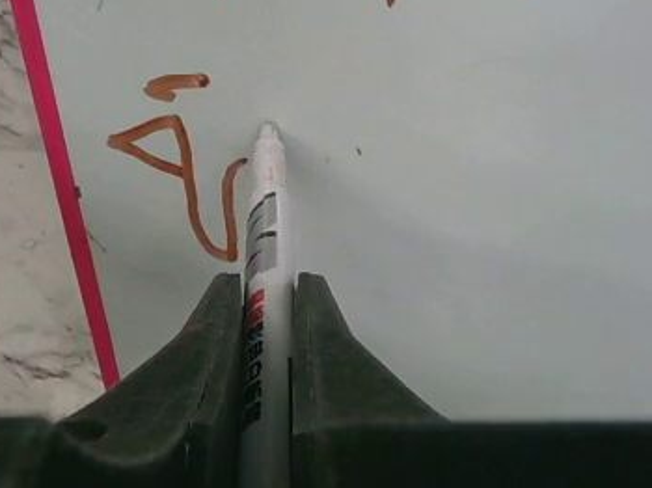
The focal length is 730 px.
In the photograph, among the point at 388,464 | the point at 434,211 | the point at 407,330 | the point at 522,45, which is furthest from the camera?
the point at 407,330

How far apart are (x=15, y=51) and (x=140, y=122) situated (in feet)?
0.52

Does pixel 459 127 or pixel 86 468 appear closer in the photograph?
pixel 86 468

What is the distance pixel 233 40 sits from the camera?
18.0 cm

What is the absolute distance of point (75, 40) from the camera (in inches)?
7.21

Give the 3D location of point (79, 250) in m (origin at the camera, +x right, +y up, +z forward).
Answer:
(-0.074, -0.002, 0.218)

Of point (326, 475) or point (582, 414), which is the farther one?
point (582, 414)

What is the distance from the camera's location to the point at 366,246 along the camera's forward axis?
8.28 inches

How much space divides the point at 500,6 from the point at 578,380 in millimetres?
121

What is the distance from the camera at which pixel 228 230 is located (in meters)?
0.21

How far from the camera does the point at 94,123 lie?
0.20 m

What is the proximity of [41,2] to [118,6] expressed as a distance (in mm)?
20

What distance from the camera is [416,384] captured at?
9.28 inches

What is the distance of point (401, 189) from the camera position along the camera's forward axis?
0.20 meters

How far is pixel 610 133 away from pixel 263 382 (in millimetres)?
122

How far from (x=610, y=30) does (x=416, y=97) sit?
0.159ft

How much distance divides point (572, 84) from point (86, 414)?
0.14 m

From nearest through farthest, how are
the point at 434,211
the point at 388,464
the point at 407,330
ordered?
1. the point at 388,464
2. the point at 434,211
3. the point at 407,330

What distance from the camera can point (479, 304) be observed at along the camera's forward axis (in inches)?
8.59

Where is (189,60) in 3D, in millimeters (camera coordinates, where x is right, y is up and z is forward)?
(-35, 47, 184)

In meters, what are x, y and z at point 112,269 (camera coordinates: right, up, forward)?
(-0.065, -0.007, 0.221)

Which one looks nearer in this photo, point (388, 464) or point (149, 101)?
point (388, 464)

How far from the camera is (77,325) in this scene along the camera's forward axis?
0.31m
